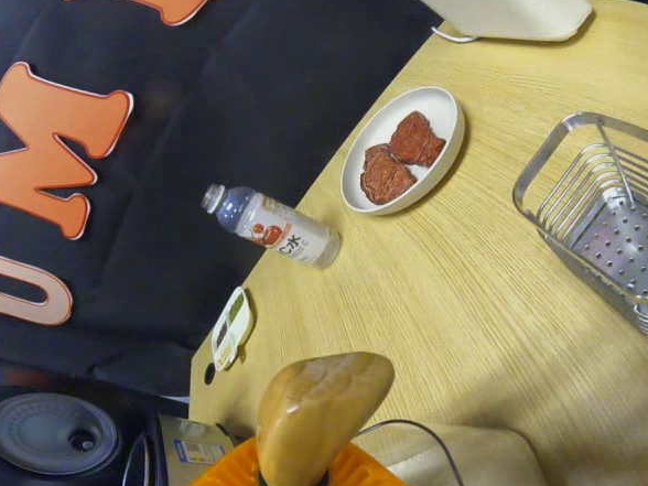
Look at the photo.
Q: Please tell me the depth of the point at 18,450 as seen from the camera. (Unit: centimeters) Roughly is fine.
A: 25 cm.
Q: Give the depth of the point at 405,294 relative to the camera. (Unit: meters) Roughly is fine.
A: 0.33 m.
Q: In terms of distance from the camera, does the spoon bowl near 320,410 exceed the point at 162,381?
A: No.
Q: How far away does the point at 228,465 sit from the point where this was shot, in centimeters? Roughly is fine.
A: 9 cm.
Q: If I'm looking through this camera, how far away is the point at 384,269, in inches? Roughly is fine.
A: 15 in.
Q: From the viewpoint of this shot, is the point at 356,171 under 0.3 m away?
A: No.
